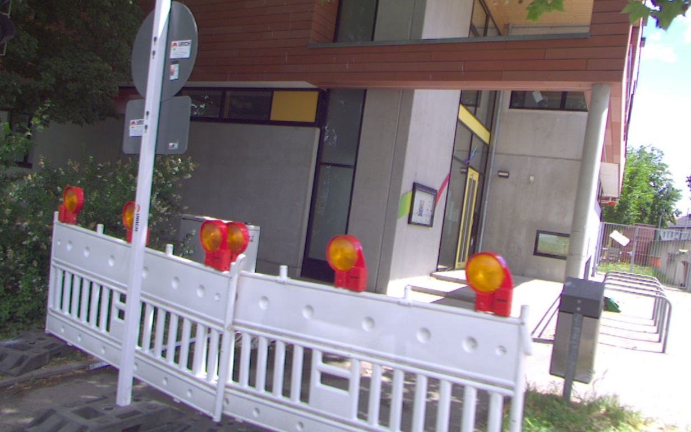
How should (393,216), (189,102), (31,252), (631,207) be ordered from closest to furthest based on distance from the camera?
1. (189,102)
2. (31,252)
3. (393,216)
4. (631,207)

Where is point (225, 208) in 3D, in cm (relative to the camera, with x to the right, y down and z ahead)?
(-257, -15, 1187)

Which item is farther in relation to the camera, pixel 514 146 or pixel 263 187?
pixel 514 146

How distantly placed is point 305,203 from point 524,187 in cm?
742

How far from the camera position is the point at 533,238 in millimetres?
15257

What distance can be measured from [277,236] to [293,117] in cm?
231

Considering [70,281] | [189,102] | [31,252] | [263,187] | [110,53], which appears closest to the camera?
[189,102]

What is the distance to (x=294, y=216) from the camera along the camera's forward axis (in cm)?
1091

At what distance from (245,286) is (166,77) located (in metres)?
1.32

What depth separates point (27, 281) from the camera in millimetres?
4764

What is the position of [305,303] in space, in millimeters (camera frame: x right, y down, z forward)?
(-623, 1336, 8776)

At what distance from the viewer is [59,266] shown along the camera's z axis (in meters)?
4.55

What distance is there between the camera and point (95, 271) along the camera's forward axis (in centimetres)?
426

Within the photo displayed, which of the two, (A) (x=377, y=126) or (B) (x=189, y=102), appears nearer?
(B) (x=189, y=102)

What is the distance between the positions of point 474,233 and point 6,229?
42.4 feet

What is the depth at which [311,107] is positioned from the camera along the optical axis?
1092 cm

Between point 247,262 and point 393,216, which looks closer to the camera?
point 247,262

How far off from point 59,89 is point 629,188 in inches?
1311

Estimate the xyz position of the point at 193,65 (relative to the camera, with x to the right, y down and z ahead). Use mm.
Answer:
(-884, -846, 3262)

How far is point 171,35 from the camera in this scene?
11.1 feet

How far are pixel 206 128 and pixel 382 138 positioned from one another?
4314mm

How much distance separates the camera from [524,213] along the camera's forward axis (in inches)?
606

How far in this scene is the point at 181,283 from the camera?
376 cm
